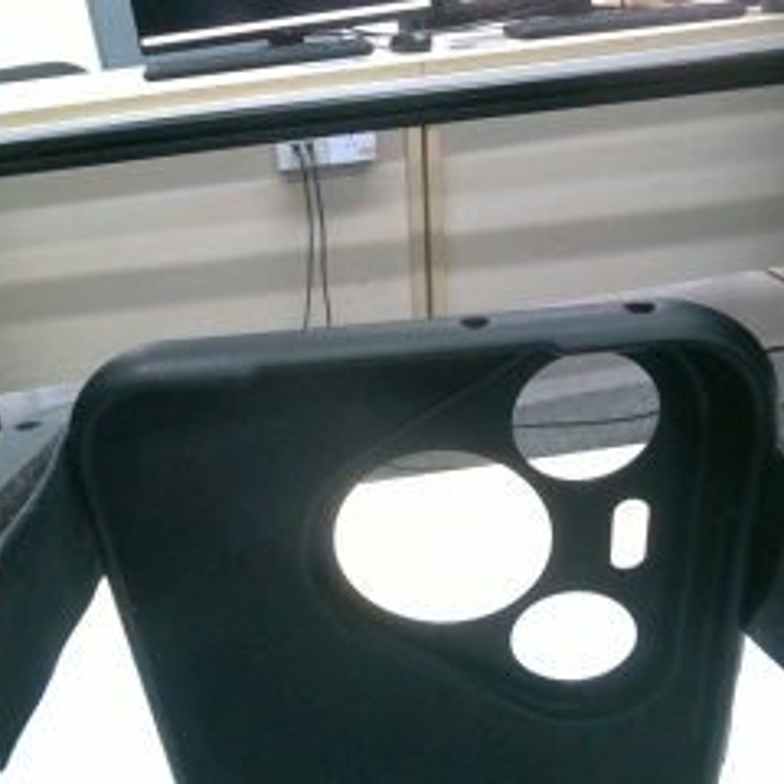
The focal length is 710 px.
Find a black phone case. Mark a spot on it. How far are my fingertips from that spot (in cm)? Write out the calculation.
Where the fingertips would meet: at (395, 438), depth ≈ 11.4 cm
Black phone case: at (230, 432), depth ≈ 8.2 cm
Ahead = object depth − fingertip depth = 8.2 − 11.4 = -3.2 cm
Right of the fingertips ≈ -2.2 cm
Down from the fingertips ≈ -0.3 cm
Total distance = √(ahead² + right² + down²) = √((-3.2)² + (-2.2)² + (-0.3)²) = 3.9 cm
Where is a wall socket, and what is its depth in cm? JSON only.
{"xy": [341, 155], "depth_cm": 124.2}
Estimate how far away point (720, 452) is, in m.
0.08
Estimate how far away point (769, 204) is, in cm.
144.2
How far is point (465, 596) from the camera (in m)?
0.28
